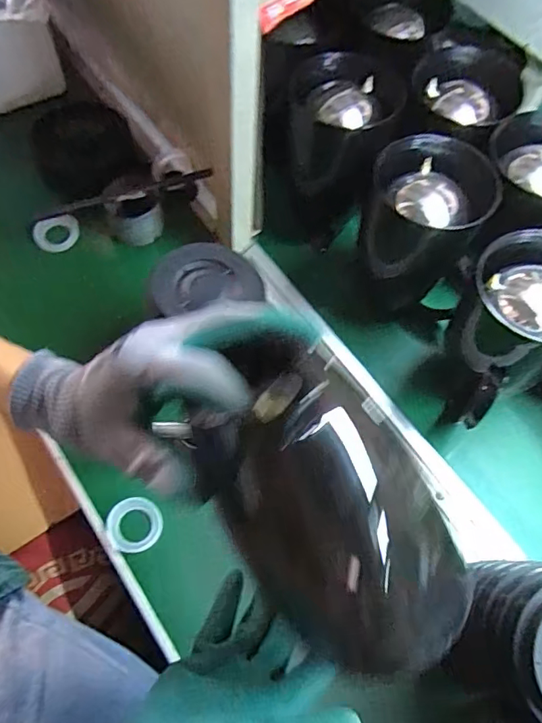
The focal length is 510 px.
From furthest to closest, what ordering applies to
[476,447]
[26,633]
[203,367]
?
[476,447] > [26,633] > [203,367]

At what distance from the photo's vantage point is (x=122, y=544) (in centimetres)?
51.9

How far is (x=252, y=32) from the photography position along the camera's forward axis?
0.492 metres

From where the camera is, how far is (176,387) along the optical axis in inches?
10.45

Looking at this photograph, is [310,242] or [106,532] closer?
[106,532]

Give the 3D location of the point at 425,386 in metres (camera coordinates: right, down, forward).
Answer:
(0.199, 0.037, 0.666)

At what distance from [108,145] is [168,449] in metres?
0.639

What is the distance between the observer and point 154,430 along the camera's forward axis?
0.273 metres

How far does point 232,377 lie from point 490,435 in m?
0.465

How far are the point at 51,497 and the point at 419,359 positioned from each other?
52.9 centimetres

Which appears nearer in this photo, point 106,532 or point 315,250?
point 106,532

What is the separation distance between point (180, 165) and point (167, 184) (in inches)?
2.30

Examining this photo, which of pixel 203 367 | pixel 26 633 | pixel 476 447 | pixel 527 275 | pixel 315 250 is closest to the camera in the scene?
pixel 203 367

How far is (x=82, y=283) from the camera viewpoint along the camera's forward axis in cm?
82.8

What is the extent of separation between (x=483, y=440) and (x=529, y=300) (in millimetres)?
182

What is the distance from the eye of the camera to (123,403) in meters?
0.285

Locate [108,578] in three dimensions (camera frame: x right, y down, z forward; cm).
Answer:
(-19.6, 26.4, 57.4)

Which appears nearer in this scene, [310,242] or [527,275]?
[527,275]

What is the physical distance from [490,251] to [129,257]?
1.720 ft

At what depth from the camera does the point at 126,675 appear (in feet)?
1.329

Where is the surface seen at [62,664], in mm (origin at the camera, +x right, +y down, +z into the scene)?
(-181, 263, 400)

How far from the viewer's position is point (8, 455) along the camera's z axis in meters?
0.663

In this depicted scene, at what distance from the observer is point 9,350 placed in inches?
13.50
